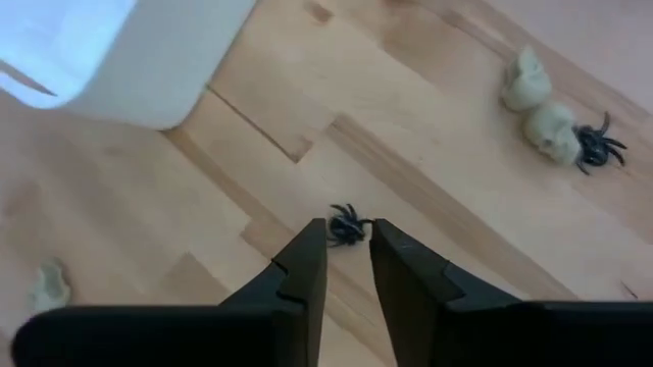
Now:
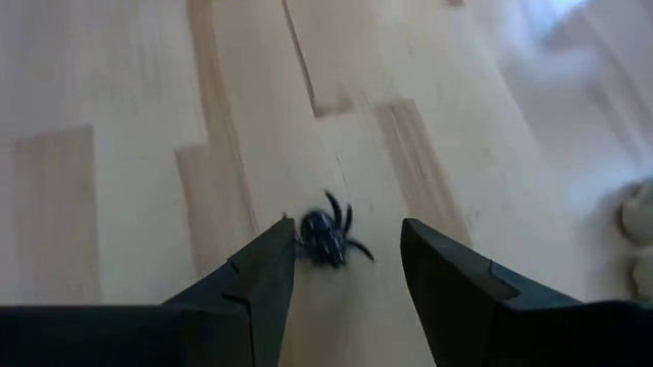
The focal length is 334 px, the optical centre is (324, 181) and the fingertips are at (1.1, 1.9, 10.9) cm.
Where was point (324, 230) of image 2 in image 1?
[344, 225]
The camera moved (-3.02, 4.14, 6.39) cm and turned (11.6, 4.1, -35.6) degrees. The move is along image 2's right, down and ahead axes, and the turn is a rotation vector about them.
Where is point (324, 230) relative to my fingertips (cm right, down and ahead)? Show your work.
In image 1: (344, 225)
Lens distortion: small
With the camera's turn undone = (344, 225) rotated by (-11.6, -4.1, 35.6) degrees = (270, 289)
Disparity in y = 289 - 230 = 59 px
Pixels from centre = 289 - 181 = 108 px
Depth = (focal length * move down - pixels from centre * move ahead) / disparity = (334 * 4.14 - 108 * 6.39) / 59 = (1382.76 - 690.12) / 59 = 692.64 / 59 = 11.7 cm
Right of the camera = (x - centre x) * depth / focal length = (324 - 324) * 11.7 / 334 = 0.0 cm
Down from the camera = (y - centre y) * depth / focal length = (230 - 181) * 11.7 / 334 = 1.7 cm
Offset = (right, down, depth) - fingertips = (0.0, 1.7, 11.7) - (1.1, 1.9, 10.9) = (-1.1, -0.2, 0.8) cm
Between the fingers? maybe
